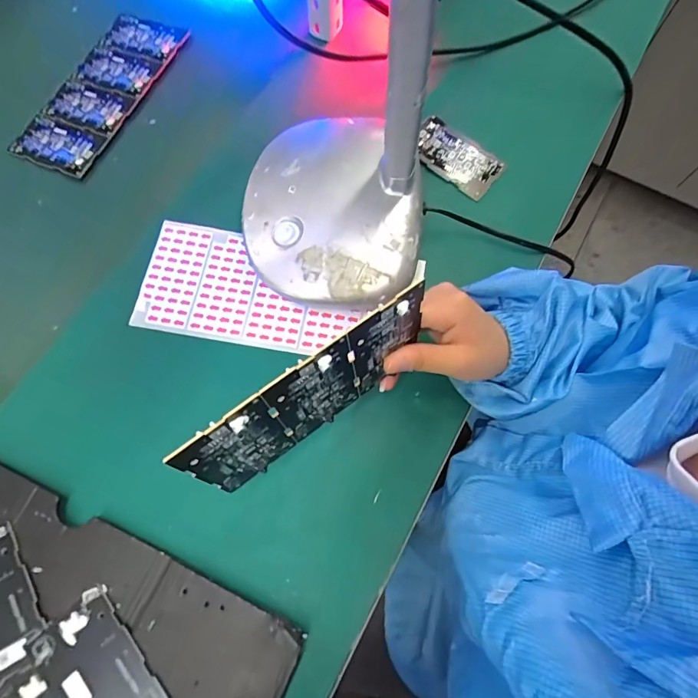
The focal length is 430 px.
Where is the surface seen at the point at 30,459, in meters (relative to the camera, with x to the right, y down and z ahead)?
(-0.255, 0.089, 0.343)

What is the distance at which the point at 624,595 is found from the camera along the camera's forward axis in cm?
20.3

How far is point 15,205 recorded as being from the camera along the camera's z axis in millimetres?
432

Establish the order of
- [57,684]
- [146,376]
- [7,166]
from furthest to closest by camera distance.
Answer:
[7,166] → [146,376] → [57,684]

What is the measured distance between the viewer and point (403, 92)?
0.947 feet

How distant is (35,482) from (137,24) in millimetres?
522

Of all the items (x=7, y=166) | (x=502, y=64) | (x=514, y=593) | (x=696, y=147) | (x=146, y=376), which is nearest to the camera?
(x=514, y=593)

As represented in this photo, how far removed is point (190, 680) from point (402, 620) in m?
0.251

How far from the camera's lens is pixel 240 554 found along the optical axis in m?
0.328

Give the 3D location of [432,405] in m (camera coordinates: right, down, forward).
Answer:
(0.071, 0.048, 0.363)

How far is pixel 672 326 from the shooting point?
0.275 m

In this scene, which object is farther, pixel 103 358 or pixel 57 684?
pixel 103 358

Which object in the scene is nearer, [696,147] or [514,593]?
[514,593]

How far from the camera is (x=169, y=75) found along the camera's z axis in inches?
19.16

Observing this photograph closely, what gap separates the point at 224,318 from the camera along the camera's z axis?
0.388 metres

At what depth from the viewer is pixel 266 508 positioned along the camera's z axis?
0.336 metres

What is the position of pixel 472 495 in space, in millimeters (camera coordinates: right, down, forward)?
(89, 106, 309)

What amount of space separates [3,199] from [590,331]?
1.832 feet

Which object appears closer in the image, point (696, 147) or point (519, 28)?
point (519, 28)

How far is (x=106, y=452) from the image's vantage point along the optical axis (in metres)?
0.349

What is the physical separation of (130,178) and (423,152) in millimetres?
318

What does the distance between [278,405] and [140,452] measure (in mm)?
174

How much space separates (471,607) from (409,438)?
140 millimetres
